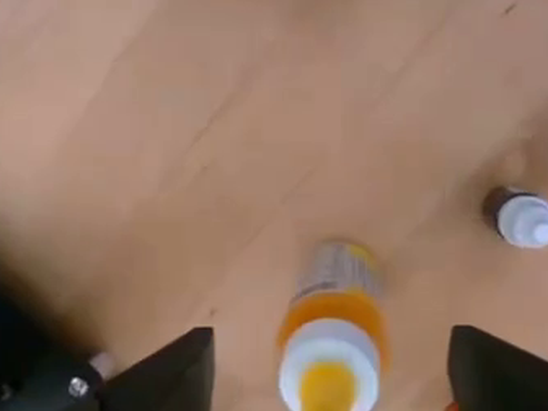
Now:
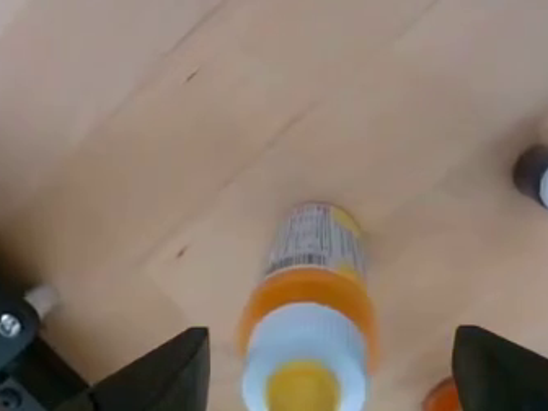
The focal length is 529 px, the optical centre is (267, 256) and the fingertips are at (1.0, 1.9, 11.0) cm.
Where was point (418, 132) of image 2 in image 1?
[396, 185]
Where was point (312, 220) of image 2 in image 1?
[329, 256]
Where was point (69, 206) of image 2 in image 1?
[120, 283]
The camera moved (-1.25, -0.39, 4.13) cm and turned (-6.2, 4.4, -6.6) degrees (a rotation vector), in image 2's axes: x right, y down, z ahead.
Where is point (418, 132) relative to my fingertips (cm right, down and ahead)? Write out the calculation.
Match in image 1: (396, 185)
Lens distortion: small
Corrected for the turn = (396, 185) rotated by (6.2, -4.4, 6.6) degrees = (366, 141)
Shift in x = 366 - 418 = -52 px
Pixels from centre = 366 - 267 = 99 px
Depth = (focal length * move right - pixels from centre * move ahead) / shift = (529 * (-1.25) - 99 * 4.13) / (-52) = (-661.25 - 408.87) / (-52) = -1070.12 / (-52) = 20.6 cm
Right of the camera = (x - centre x) * depth / focal length = (418 - 267) * 20.6 / 529 = 5.9 cm
Down from the camera = (y - centre y) * depth / focal length = (132 - 256) * 20.6 / 529 = -4.8 cm
Offset = (right, down, depth) - fingertips = (5.9, -4.8, 20.6) - (1.0, 1.9, 11.0) = (4.9, -6.7, 9.6) cm
Would closing now pinch that exact spot? no
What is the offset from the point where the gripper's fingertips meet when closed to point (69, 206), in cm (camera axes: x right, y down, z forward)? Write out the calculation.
Match in image 1: (120, 283)
Lens distortion: small
Corrected for the turn = (120, 283) rotated by (6.2, -4.4, 6.6) degrees = (76, 206)
Shift in x = 76 - 69 = 7 px, too small to triangulate
Depth ~ 21.4 cm
Right of the camera = (x - centre x) * depth / focal length = (69 - 267) * 21.4 / 529 = -8.0 cm
Down from the camera = (y - centre y) * depth / focal length = (206 - 256) * 21.4 / 529 = -2.0 cm
Offset = (right, down, depth) - fingertips = (-8.0, -2.0, 21.4) - (1.0, 1.9, 11.0) = (-9.0, -3.9, 10.4) cm
Would closing now pinch that exact spot? no
